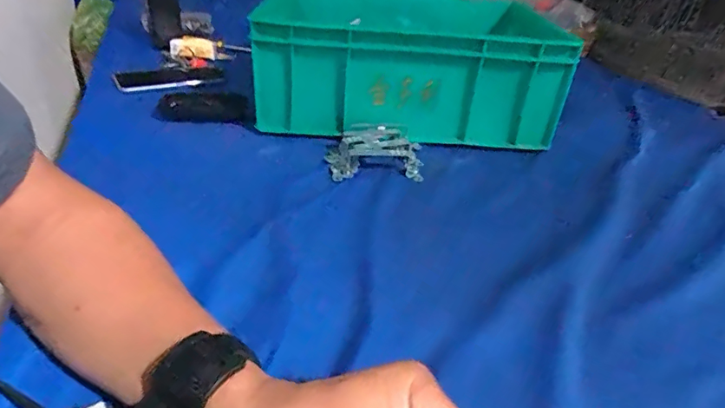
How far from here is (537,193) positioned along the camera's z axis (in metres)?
0.615

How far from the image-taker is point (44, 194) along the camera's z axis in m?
0.327

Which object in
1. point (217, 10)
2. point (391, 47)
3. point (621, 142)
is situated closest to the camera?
point (391, 47)

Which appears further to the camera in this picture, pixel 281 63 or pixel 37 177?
pixel 281 63

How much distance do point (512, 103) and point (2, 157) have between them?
53.7 cm

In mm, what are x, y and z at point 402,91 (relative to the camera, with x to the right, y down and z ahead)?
(50, -139, 604)

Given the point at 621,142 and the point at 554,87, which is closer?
the point at 554,87

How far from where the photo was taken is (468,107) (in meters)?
0.644

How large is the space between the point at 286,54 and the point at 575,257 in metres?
0.425

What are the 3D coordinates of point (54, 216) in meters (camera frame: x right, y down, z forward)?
(-0.204, 0.008, 0.322)

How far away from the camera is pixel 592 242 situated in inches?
22.73

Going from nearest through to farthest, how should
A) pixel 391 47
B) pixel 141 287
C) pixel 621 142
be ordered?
1. pixel 141 287
2. pixel 391 47
3. pixel 621 142

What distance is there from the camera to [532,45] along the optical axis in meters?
0.602

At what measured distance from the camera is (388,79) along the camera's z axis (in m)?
0.601

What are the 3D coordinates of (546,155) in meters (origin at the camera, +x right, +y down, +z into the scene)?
(0.246, -0.064, 0.651)

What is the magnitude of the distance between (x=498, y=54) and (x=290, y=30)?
9.85 inches

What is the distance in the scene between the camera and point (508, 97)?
0.621 metres

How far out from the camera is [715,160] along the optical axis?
646mm

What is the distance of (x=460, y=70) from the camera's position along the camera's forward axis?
611 mm

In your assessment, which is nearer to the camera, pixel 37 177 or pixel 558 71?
pixel 37 177

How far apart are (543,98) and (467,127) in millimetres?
101

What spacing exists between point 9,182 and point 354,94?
40.2 centimetres

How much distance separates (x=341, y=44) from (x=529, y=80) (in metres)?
0.236
